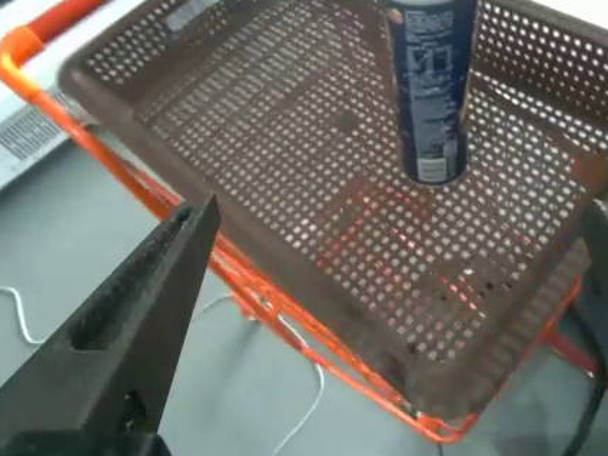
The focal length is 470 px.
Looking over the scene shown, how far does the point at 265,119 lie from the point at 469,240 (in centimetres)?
26.1

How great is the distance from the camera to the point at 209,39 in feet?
1.922

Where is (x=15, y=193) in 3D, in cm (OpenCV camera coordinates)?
(-93.0, -11.0, 164.3)

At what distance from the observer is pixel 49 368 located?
0.266ft

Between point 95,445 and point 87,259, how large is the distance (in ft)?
4.962

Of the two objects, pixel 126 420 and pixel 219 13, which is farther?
pixel 219 13

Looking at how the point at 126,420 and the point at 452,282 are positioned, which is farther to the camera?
the point at 452,282

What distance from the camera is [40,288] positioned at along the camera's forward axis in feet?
4.815

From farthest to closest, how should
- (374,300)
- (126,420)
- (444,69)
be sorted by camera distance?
(374,300), (444,69), (126,420)

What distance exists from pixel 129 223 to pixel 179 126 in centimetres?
99.4

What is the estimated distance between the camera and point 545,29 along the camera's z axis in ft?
1.359

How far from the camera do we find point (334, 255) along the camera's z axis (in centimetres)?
44.5

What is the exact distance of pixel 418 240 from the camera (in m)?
0.427

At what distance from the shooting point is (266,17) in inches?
23.06

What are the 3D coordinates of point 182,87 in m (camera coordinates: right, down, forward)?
(-0.142, -0.167, 0.584)

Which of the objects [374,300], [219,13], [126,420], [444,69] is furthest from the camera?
[219,13]

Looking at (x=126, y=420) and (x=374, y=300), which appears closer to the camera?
(x=126, y=420)

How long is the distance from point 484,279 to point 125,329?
36.4 cm

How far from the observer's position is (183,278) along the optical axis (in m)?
0.111

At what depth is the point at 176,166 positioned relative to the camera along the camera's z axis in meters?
0.442

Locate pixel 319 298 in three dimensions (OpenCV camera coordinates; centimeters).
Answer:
(1.3, 5.3, 35.4)

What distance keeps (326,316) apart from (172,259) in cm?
24.9

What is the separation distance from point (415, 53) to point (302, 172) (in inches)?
8.17
